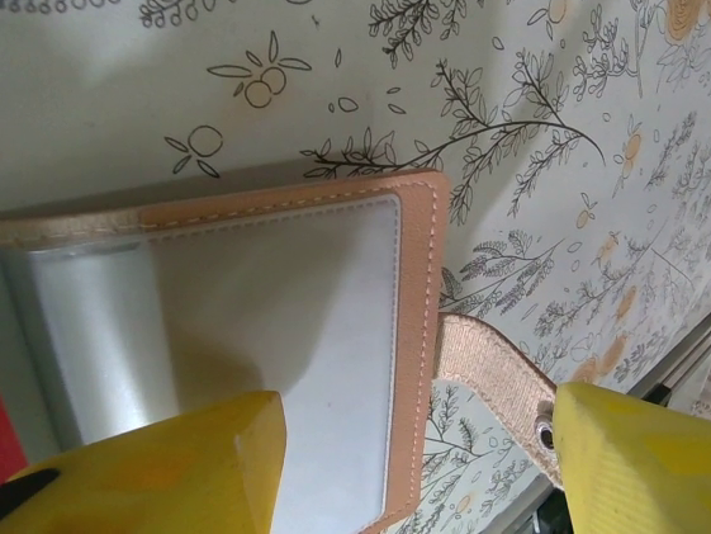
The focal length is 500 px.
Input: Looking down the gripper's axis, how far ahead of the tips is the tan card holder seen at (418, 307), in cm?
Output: 2.5 cm
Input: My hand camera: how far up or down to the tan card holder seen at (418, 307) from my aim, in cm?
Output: Up 0.6 cm
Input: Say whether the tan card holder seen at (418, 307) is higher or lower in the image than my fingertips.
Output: Higher
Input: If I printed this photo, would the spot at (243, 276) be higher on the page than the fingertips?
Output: Yes
